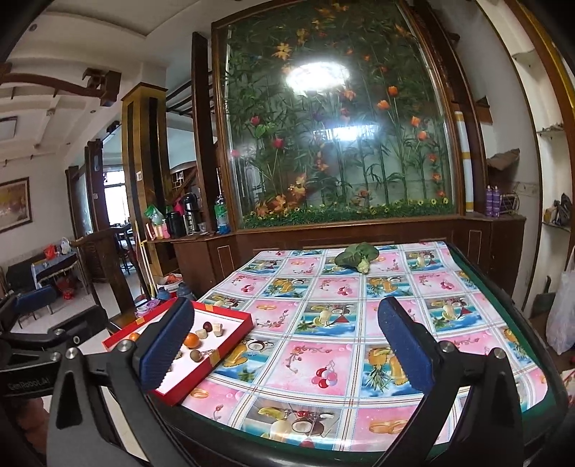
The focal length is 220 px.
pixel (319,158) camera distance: 1.53m
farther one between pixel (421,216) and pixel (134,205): pixel (134,205)
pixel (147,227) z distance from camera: 1.95m
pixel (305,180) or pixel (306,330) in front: pixel (306,330)
